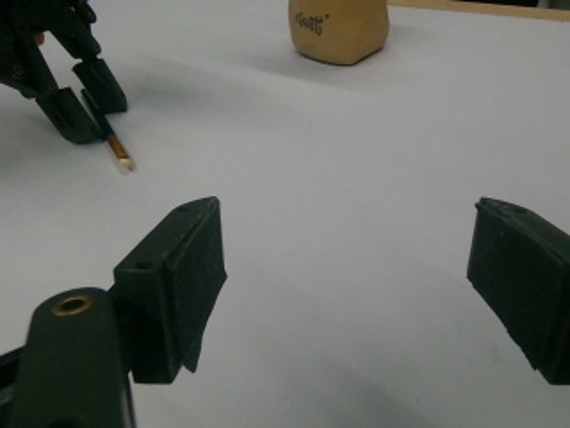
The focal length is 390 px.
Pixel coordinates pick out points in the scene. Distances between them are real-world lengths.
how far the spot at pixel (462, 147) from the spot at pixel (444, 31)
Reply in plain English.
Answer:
They're about 7.1 inches apart.
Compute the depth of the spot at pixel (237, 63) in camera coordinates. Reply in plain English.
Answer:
Approximately 13.9 inches.
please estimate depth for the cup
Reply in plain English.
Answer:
Looks like 11.4 inches.
